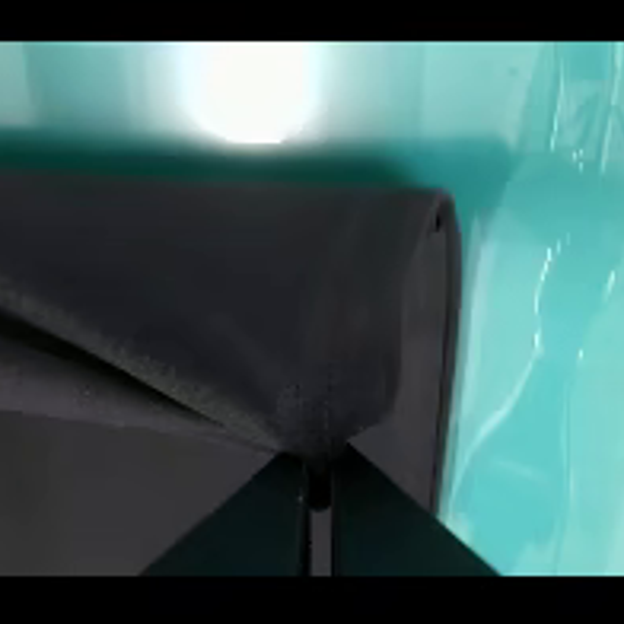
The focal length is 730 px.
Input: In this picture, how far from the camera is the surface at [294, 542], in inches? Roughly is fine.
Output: 4
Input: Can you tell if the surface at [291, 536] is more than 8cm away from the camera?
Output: yes
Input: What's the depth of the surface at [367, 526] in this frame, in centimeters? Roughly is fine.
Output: 12
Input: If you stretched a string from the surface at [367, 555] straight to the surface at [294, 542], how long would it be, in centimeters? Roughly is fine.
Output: 1
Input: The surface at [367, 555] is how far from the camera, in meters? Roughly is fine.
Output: 0.11
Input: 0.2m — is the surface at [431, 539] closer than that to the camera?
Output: yes
